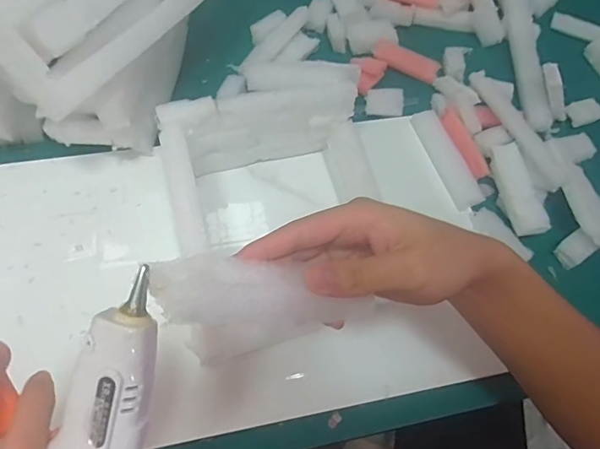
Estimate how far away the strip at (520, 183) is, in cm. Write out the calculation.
Opposite edges: (496, 145), (535, 234)
Actual size ≈ 10.2 cm
Apparent size = √((535 - 496)² + (234 - 145)²) = 97 px
Focal length ≈ 480 px
Distance = focal length × actual size / apparent size = 480 × 10.2 / 97 = 50.5 cm
